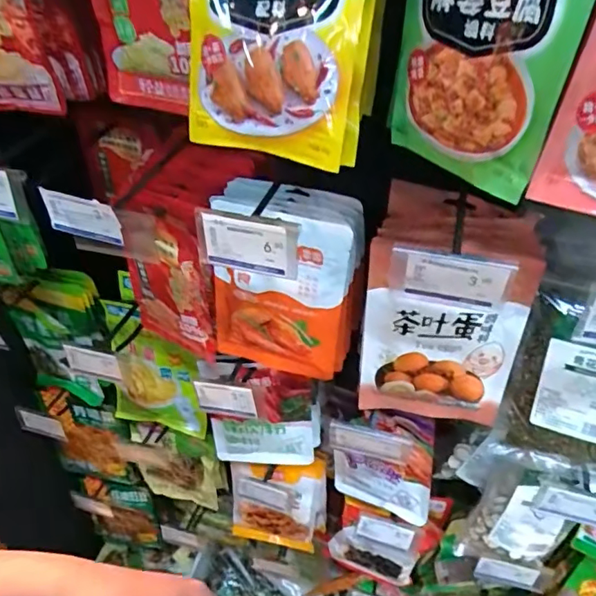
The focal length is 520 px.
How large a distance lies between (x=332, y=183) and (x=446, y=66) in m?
0.158

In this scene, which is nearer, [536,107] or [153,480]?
[536,107]

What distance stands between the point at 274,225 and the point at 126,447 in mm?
482

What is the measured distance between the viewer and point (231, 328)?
20.51 inches

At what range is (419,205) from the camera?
47.7 centimetres

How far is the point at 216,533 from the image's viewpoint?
41.46 inches

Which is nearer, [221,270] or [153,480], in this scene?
[221,270]

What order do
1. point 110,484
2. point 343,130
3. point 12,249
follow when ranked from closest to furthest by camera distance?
point 343,130 → point 12,249 → point 110,484

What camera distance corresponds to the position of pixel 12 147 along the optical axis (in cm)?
59.6

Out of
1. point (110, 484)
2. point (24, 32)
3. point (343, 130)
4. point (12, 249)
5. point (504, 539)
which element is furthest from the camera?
point (110, 484)

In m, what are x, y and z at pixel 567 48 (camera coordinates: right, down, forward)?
(0.146, -0.134, 0.292)

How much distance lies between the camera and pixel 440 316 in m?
0.422

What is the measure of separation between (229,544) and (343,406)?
25.65 inches

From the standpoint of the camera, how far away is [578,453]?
45.7cm

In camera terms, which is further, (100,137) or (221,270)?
(100,137)

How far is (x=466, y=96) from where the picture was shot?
13.51 inches

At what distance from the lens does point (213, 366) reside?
58.4 centimetres

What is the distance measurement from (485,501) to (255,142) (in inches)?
18.66

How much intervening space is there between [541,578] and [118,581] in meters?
0.481

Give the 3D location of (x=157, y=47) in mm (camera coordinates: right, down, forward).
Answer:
(-114, -203, 446)

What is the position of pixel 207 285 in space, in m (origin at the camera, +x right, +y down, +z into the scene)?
(-0.090, -0.011, 0.521)

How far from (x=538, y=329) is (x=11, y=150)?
58.4cm

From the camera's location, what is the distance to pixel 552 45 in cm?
29.4
